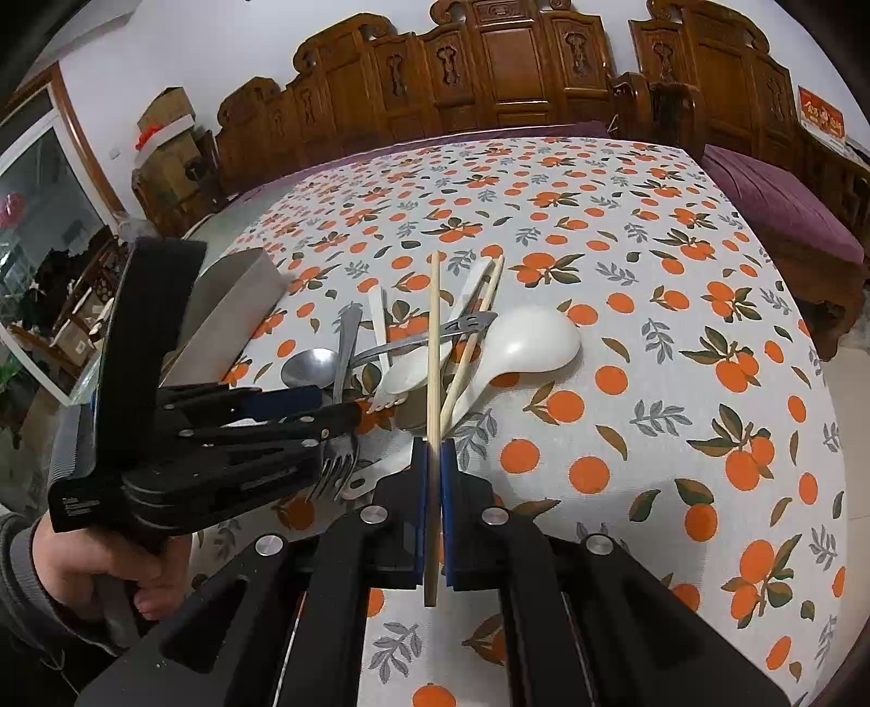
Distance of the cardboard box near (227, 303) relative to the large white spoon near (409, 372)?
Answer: roughly 20.9 cm
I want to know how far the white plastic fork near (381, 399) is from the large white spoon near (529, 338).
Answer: It's about 10.0 cm.
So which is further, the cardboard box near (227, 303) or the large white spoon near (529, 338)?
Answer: That's the cardboard box.
